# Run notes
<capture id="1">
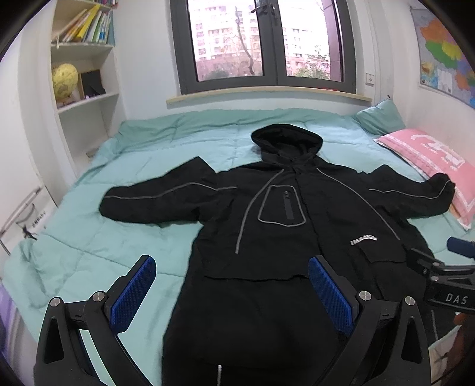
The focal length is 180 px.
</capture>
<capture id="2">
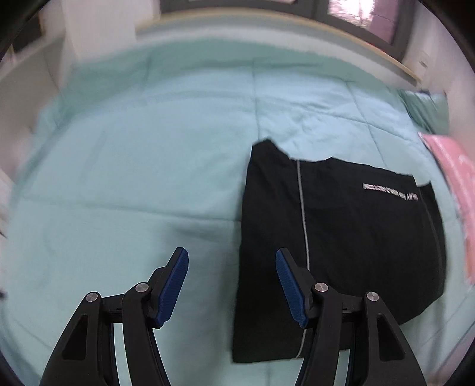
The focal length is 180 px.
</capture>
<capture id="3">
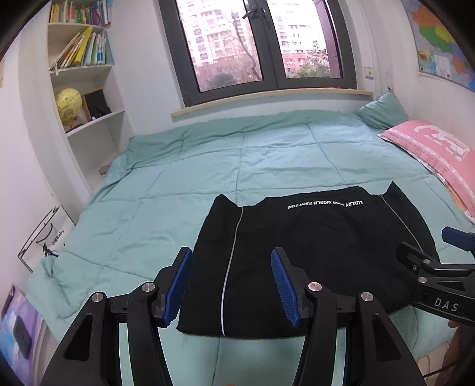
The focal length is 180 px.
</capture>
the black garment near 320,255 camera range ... 25.7 cm
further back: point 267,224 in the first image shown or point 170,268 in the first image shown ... point 267,224 in the first image shown
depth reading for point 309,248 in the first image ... 30.8 cm
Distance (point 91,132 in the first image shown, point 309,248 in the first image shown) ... 129.5 cm
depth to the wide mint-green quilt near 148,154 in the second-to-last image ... 30.5 cm
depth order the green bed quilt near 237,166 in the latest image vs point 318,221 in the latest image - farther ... the green bed quilt near 237,166 in the latest image
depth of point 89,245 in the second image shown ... 22.5 cm
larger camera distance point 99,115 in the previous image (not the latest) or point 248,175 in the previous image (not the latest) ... point 99,115 in the previous image (not the latest)
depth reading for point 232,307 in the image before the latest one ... 20.4 cm
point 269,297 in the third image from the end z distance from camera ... 23.9 cm
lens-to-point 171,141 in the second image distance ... 32.0 cm
